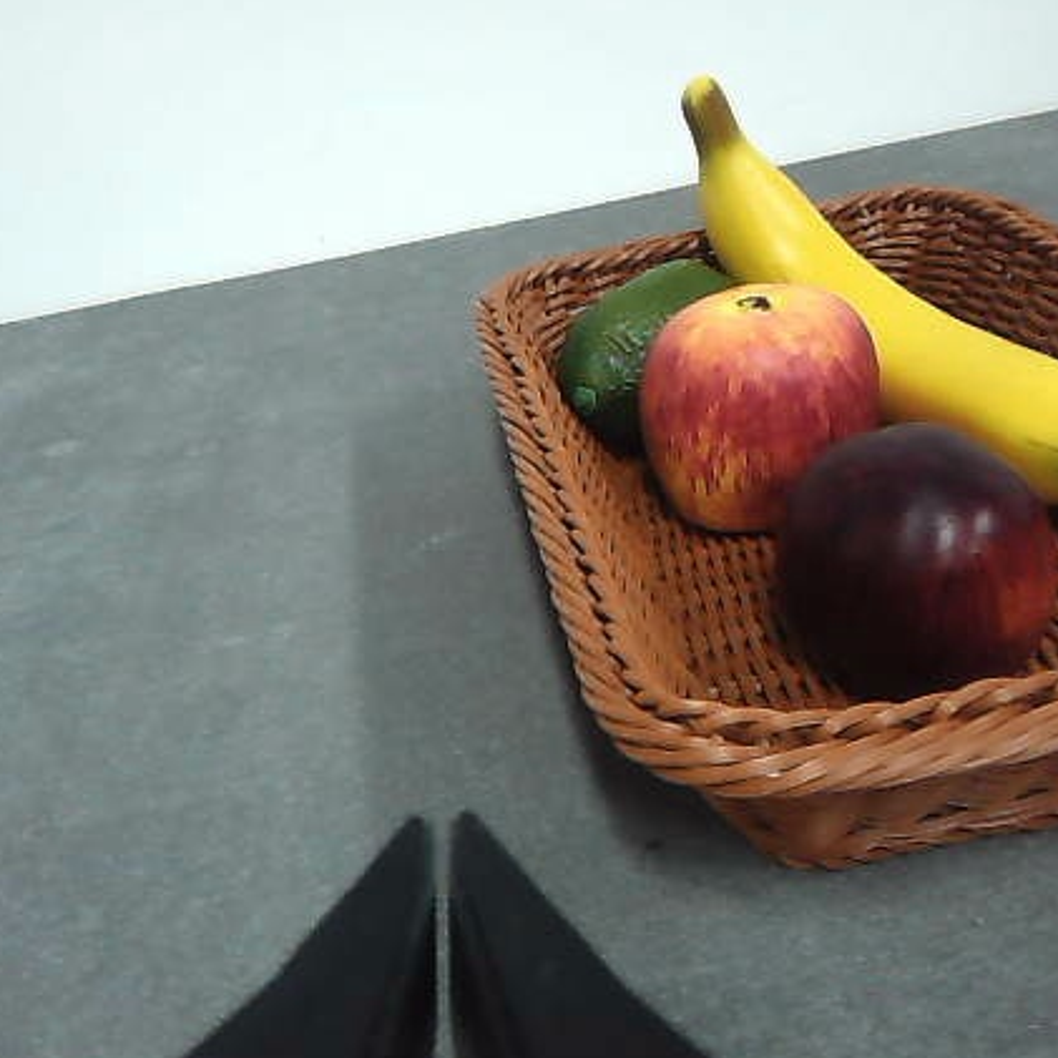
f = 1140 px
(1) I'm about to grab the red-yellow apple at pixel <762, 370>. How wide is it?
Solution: Around 0.067 m
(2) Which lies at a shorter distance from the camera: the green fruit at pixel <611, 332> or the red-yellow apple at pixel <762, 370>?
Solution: The red-yellow apple
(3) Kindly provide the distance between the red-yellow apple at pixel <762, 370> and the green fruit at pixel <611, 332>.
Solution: Around 0.080 m
